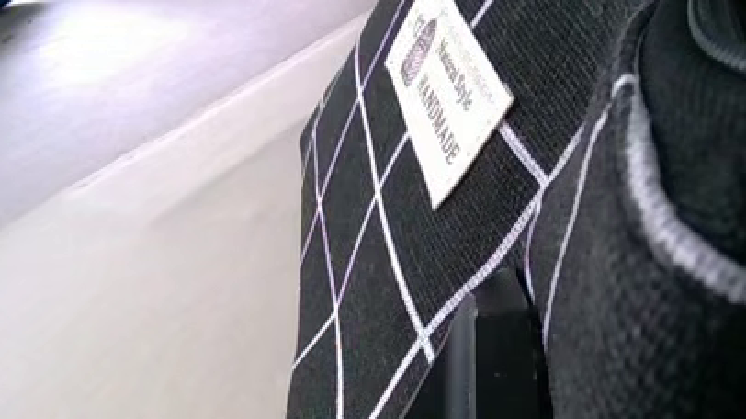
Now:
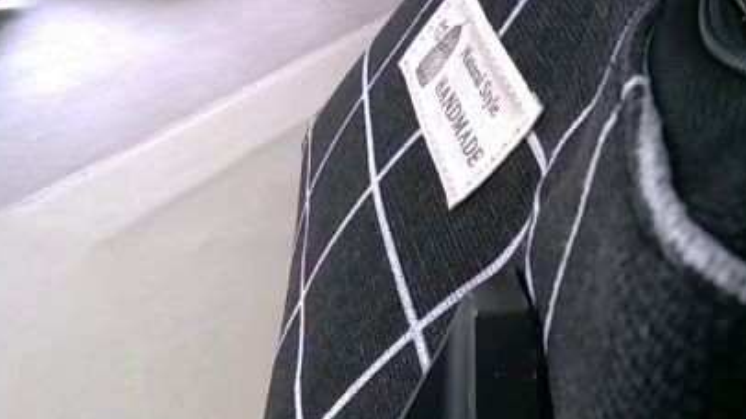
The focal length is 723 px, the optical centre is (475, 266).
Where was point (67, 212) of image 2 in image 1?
[117, 193]
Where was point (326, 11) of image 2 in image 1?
out of view
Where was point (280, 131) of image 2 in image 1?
[312, 108]
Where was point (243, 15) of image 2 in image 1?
out of view
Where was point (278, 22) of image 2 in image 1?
[299, 2]
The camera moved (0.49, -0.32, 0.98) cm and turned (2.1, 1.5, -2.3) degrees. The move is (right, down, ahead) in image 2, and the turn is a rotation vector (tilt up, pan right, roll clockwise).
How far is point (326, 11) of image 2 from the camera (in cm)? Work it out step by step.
In image 1: out of view, so can't triangulate
Estimated depth: about 38.1 cm
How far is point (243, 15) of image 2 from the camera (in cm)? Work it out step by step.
In image 1: out of view, so can't triangulate
Estimated depth: about 38.7 cm
